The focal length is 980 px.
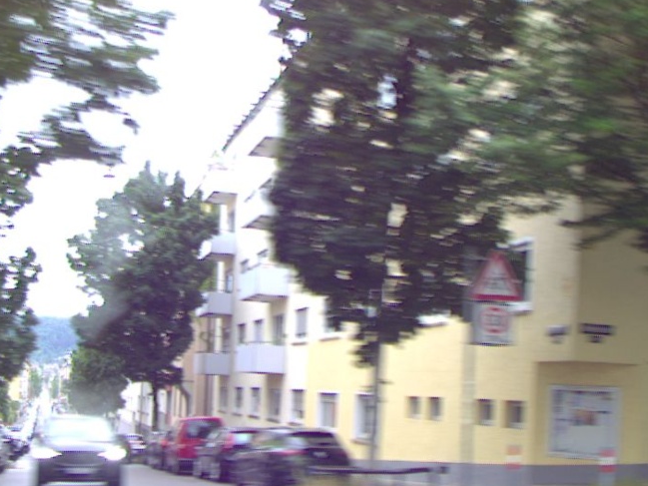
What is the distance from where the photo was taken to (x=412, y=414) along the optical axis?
2378 centimetres

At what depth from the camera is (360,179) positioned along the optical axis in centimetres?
1892

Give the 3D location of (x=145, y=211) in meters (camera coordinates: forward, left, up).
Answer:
(45.79, 8.36, 1.44)

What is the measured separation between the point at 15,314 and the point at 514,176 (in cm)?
2748

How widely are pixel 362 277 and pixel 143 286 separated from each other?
28736 mm

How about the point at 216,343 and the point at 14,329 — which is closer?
the point at 14,329

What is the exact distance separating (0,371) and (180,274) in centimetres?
1125

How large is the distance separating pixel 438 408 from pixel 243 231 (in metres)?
25.9

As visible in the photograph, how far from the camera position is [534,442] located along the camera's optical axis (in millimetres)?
18276

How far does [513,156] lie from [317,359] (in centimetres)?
1999

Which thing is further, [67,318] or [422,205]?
[67,318]

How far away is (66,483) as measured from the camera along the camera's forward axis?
19595mm

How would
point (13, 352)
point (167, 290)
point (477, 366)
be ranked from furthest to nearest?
point (167, 290) → point (13, 352) → point (477, 366)

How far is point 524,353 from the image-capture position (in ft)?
61.4

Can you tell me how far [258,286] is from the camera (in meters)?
38.3

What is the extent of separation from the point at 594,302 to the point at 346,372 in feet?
40.7

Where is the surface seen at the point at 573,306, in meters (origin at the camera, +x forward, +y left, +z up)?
(17.45, -4.28, -1.09)

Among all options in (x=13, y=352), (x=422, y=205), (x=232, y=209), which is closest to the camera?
(x=422, y=205)

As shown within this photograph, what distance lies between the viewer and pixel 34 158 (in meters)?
12.2

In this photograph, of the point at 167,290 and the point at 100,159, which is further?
the point at 167,290

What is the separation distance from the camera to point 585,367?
59.3ft

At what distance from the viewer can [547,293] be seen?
18.2 metres

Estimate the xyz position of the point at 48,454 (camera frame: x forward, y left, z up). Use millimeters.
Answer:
(19797, 5768, -4212)
